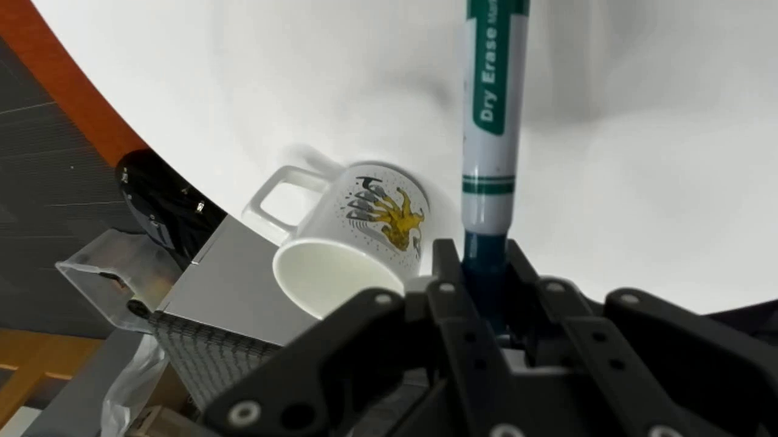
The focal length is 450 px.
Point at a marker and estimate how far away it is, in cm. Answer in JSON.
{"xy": [495, 25], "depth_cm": 11.5}
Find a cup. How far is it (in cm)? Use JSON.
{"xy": [368, 222], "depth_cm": 28.1}
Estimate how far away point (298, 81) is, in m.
0.295
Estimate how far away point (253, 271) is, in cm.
120.1
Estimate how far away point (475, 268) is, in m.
0.142
